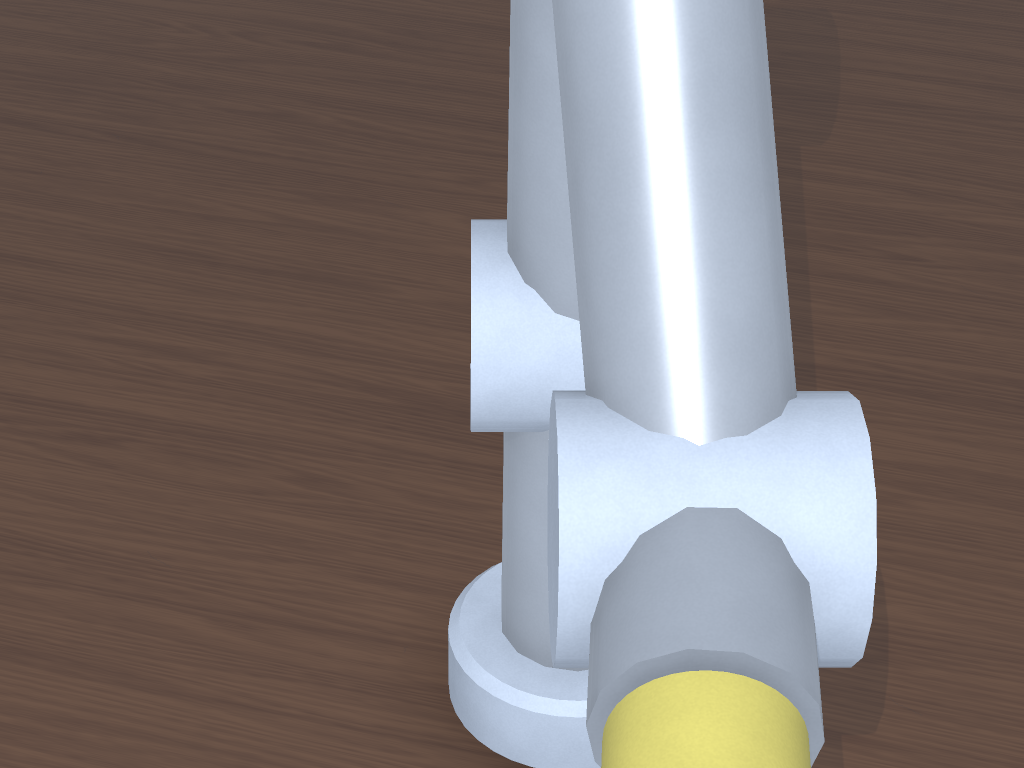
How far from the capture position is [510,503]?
0.689 metres

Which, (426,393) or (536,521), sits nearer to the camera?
(536,521)

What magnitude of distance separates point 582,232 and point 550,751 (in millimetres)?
268

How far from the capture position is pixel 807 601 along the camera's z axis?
47.1cm

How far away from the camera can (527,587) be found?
0.700m

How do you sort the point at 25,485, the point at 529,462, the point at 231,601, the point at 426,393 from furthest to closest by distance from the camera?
the point at 426,393 > the point at 25,485 > the point at 231,601 > the point at 529,462

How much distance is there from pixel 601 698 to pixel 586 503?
0.162ft

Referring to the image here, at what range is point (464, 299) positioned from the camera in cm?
97.4

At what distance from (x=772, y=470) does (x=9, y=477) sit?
0.465 meters

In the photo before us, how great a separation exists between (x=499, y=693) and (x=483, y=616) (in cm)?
3.8

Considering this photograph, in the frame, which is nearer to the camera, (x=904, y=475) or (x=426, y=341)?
(x=904, y=475)

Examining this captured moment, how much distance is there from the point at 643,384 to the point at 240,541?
37.1cm

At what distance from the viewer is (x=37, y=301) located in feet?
3.175

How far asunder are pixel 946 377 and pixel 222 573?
346 millimetres

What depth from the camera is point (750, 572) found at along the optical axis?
46.1 cm

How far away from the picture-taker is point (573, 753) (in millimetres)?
710

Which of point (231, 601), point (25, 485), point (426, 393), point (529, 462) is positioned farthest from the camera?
point (426, 393)

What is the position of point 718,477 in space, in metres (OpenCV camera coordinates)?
(0.049, 0.022, 0.479)

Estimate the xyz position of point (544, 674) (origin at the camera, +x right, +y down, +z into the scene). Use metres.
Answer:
(0.011, 0.102, 0.711)

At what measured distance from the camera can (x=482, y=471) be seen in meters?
0.863

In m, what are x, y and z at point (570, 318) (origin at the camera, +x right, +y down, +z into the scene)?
(0.018, -0.020, 0.626)

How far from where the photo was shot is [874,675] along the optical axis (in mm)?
763
